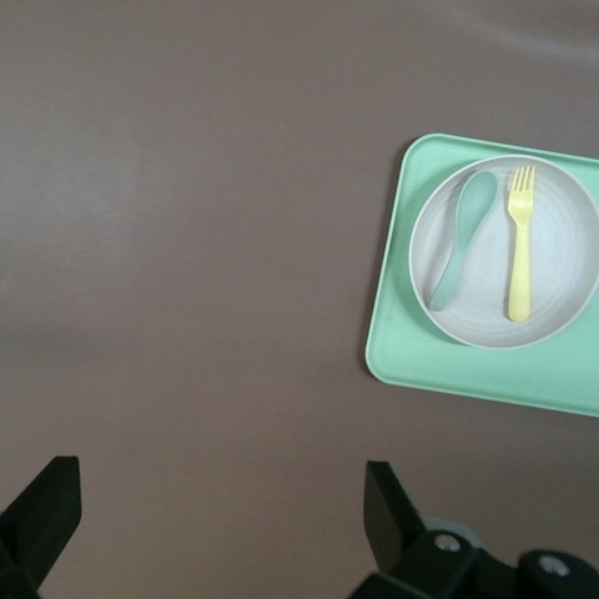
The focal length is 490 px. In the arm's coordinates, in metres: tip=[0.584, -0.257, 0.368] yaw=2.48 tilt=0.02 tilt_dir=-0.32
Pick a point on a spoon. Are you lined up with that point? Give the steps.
Spoon: pixel (478, 194)
Where the gripper would land: (252, 329)
Gap right in the image ≈ 0.234 m
Gap up in the image ≈ 0.139 m
Image right, in the arm's axes = (cos(yaw), sin(yaw)) = (cos(2.48), sin(2.48)) = (-0.789, 0.614)
Image up, in the arm's axes = (-sin(yaw), cos(yaw)) = (-0.614, -0.789)
Move = gap right × image right + gap up × image up = 0.234 × (-0.789, 0.614) + 0.139 × (-0.614, -0.789) = (-0.270, 0.034) m
Goal = tip + move = (0.584, -0.257) + (-0.270, 0.034) = (0.314, -0.223) m
Length of the move = √((-0.270)² + 0.034²) = 0.272 m
Lined up (within 0.02 m)? 0.272 ≥ 0.02, so no
